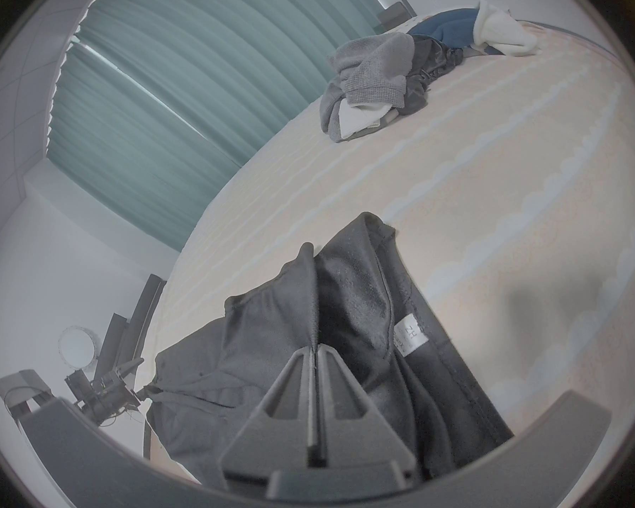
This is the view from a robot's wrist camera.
Question: Not the pixel distance, the real one: how far is pixel (365, 255) from pixel (390, 271) (cm)? A rough figure will do.
Answer: 2

Question: Which is closer: pixel (161, 197), pixel (389, 145)?
Answer: pixel (389, 145)

Question: Could you work out the distance between pixel (436, 168) and pixel (339, 328) (cm)? A rough figure will do.
Answer: 16

